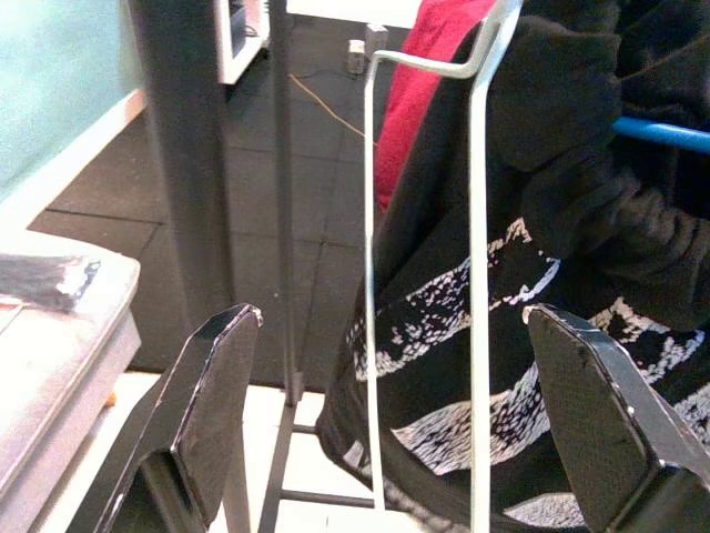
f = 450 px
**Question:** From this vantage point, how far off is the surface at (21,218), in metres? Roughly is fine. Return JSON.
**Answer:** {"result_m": 1.08}

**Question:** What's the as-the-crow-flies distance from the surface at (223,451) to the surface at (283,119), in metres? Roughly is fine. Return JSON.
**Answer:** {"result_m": 0.56}

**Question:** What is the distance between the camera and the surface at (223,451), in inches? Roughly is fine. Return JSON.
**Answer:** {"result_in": 3}

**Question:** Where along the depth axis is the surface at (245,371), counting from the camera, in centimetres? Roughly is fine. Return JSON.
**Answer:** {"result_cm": 10}

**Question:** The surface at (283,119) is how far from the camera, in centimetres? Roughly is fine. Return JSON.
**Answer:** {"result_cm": 59}

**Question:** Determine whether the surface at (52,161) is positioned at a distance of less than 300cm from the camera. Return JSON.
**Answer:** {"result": true}

